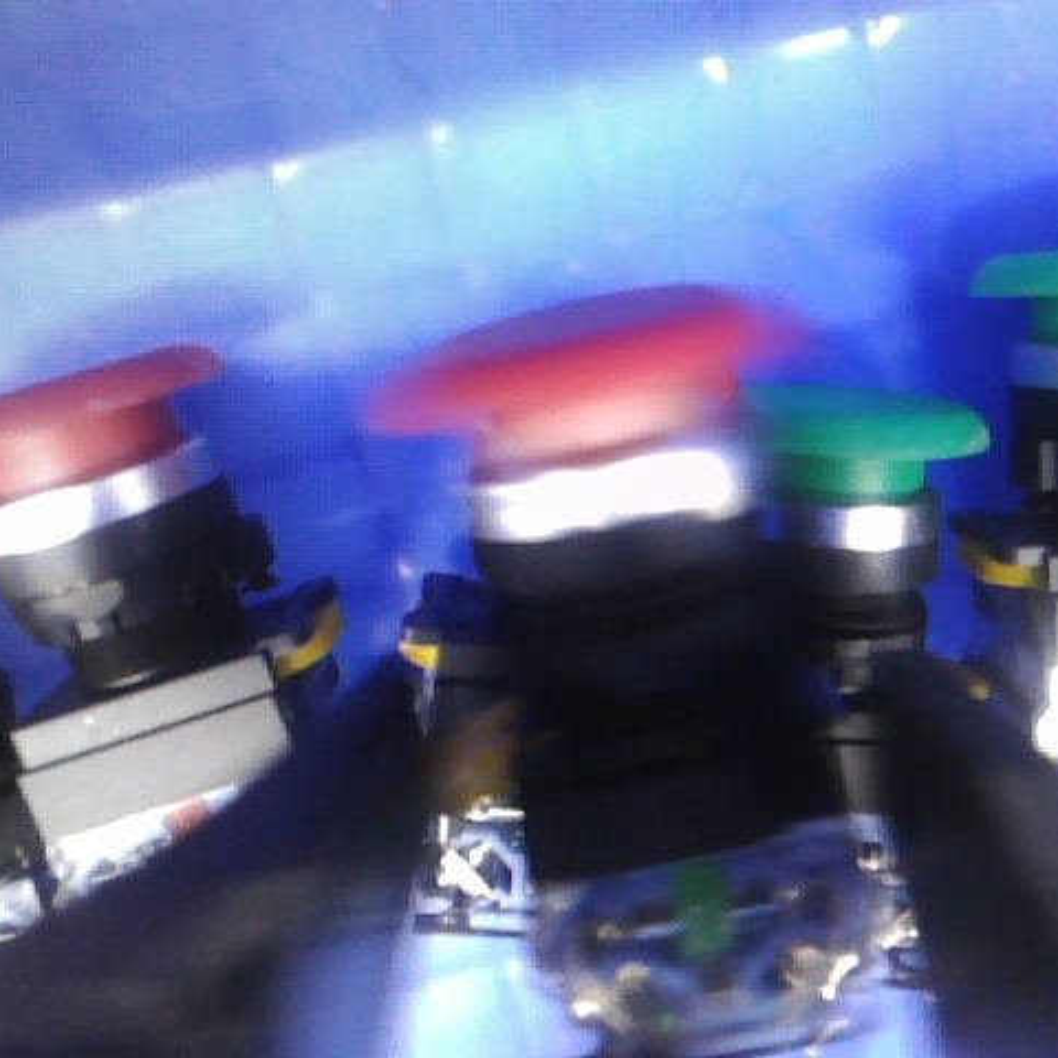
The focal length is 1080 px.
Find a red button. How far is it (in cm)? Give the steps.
Position in the image: (89, 424)
Endpoints: (74, 375), (102, 473)
Span in pixels = √((102 - 74)² + (473 - 375)²) = 102 px
Physical span ≈ 1.2 cm
Distance from the camera = focal length · physical span / span in pixels = 1080 · 1.2 / 102 = 12.7 cm
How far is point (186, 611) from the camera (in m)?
0.14
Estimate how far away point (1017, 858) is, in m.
0.08
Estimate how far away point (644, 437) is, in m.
0.10
